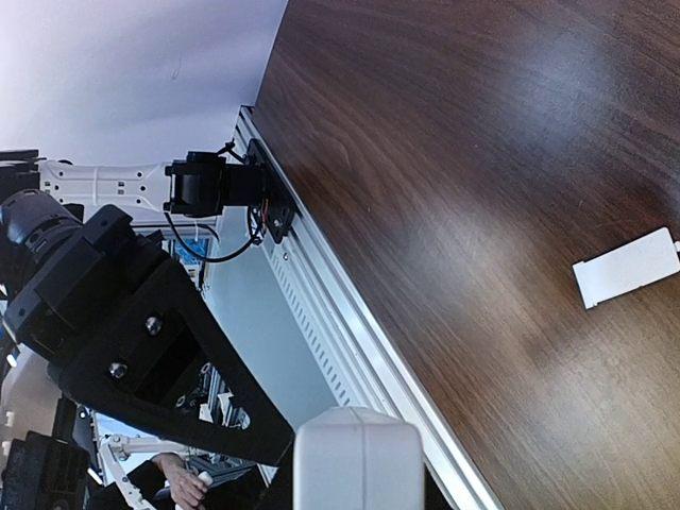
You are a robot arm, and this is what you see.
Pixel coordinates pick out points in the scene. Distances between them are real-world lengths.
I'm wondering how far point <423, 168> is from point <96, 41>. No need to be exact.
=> That's roughly 55 cm.
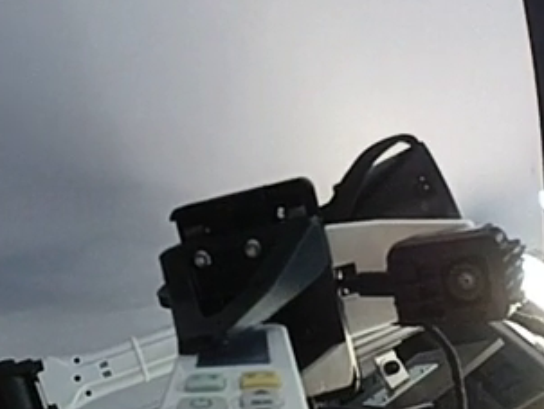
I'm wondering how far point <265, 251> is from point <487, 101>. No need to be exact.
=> That's roughly 74 cm.
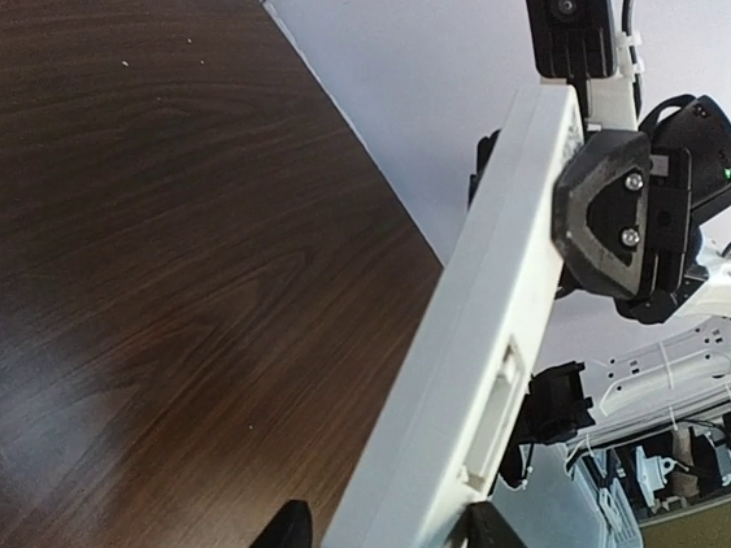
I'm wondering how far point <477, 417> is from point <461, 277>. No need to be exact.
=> That's roughly 3 cm.
